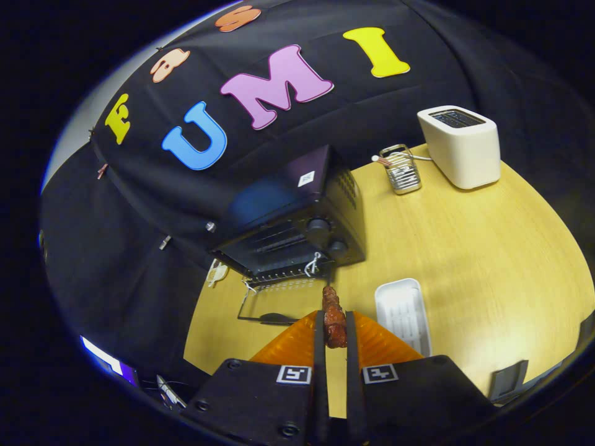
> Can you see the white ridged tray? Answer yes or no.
Yes
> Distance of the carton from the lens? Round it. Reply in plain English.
No carton in view, so I can't say.
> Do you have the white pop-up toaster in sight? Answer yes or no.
Yes
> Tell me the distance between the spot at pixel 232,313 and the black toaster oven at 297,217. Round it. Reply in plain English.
Looks like 0.44 m.
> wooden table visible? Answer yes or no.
Yes
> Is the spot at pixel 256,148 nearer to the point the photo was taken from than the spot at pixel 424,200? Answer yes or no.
No
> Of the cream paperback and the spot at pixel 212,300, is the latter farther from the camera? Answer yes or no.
This image doesn't seem to have a cream paperback in it.
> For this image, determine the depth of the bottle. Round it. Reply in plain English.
This image doesn't seem to have a bottle in it.
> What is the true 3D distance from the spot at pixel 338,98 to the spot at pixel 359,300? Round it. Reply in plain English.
0.70 m
